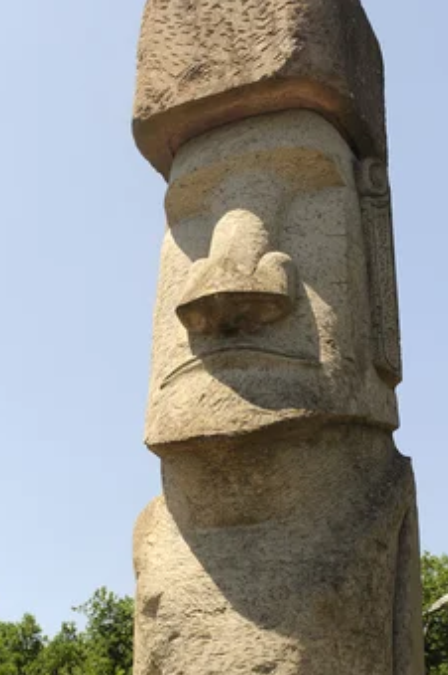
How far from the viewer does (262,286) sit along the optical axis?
3.94m

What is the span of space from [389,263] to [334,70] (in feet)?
2.55

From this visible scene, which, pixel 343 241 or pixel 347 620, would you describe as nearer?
pixel 347 620

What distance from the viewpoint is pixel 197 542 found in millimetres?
3791

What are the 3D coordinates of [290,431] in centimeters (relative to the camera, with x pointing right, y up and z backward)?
(22, -31, -375)

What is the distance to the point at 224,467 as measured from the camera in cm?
380

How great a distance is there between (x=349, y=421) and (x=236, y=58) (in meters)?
1.56

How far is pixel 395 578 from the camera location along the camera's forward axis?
3856 mm

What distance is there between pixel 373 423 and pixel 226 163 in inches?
47.5

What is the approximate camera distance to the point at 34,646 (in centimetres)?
3416

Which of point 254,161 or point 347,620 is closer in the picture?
point 347,620

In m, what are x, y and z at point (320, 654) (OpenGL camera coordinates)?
(0.30, -0.99, -3.46)

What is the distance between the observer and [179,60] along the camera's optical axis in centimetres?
470

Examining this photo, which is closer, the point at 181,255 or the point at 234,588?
the point at 234,588

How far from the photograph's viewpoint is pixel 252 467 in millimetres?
3766

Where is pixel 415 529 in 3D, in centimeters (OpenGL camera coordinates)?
(69, -69, -405)

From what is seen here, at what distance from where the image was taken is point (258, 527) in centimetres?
373

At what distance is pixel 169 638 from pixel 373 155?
2.22 metres

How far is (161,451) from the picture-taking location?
395 centimetres

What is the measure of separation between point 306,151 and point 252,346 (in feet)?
2.90

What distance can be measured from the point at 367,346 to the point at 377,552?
2.63 ft
